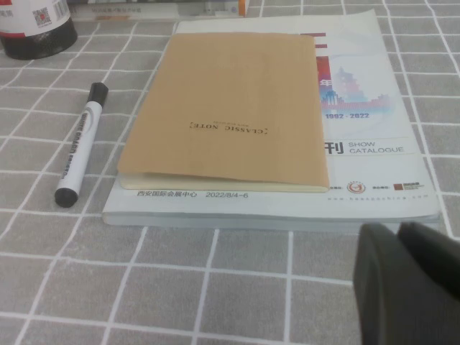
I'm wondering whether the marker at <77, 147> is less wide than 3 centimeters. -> Yes
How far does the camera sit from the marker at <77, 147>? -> About 34.1 centimeters.
